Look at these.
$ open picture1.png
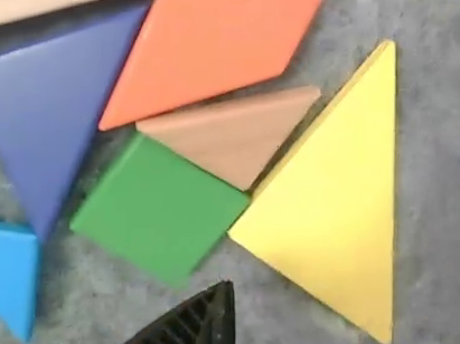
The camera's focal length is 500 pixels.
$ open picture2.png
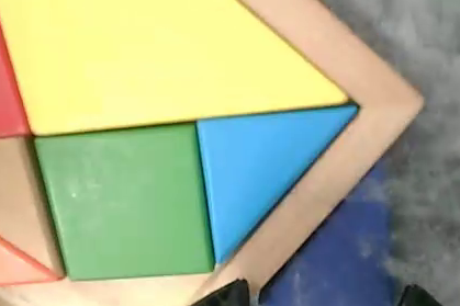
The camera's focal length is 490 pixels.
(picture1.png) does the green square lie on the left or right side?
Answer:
Left.
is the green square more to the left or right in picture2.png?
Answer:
Left.
